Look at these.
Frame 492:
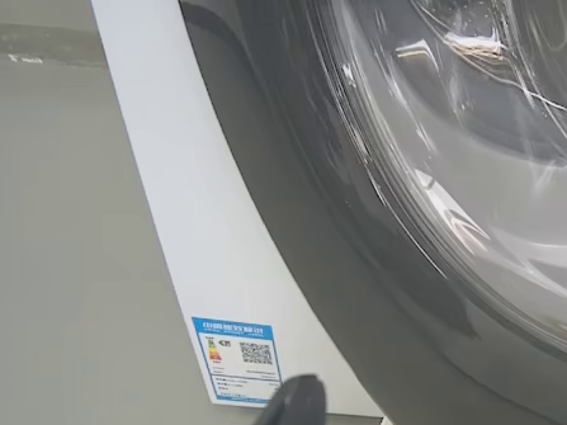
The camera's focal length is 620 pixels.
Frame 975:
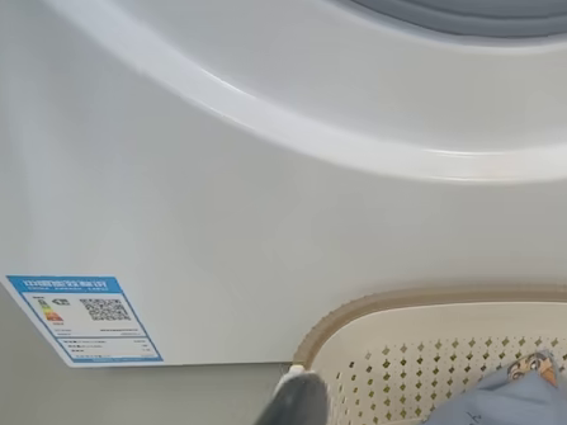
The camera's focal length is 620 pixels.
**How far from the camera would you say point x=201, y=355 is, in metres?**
About 0.485 meters from the camera.

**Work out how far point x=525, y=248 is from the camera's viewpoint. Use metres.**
It's 0.377 meters away.

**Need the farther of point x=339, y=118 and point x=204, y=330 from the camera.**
That's point x=204, y=330.

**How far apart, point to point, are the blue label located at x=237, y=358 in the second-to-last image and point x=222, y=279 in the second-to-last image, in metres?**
approx 0.086 meters

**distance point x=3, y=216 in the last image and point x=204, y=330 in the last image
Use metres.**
That's roughly 0.141 meters.

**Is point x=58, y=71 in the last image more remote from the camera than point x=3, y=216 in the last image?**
No

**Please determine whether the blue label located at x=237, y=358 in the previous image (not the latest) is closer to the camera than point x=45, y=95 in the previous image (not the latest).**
Yes

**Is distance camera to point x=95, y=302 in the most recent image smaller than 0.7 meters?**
Yes

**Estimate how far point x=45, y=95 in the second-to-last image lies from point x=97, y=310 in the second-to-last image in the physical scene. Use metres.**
That's roughly 0.563 meters.

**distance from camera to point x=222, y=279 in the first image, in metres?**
Point x=222, y=279 in the first image sits about 0.503 meters away.

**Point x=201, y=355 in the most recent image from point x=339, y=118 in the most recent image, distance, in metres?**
roughly 0.231 meters

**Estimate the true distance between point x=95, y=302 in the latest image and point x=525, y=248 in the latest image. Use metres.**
0.276 meters or so.

